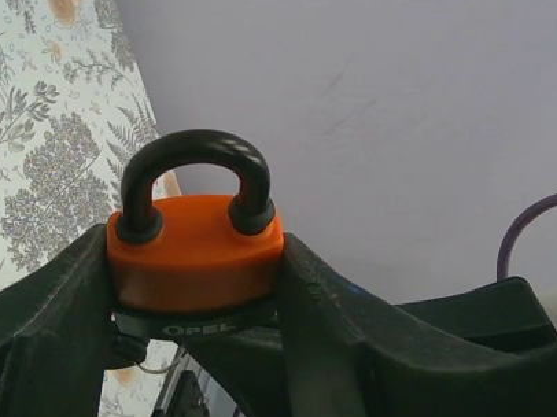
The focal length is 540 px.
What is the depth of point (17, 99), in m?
0.371
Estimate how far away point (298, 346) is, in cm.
10.9
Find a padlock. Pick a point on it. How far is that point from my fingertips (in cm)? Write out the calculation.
Where the fingertips would meet: at (195, 243), depth ≈ 14.9 cm
Padlock: at (194, 258), depth ≈ 12.1 cm
Forward = object depth − fingertip depth = 12.1 − 14.9 = -2.8 cm
Right of the fingertips ≈ 0.0 cm
Down from the fingertips ≈ 0.0 cm
Distance = √(forward² + right² + down²) = √((-2.8)² + 0.0² + 0.0²) = 2.8 cm
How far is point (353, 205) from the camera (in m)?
0.623
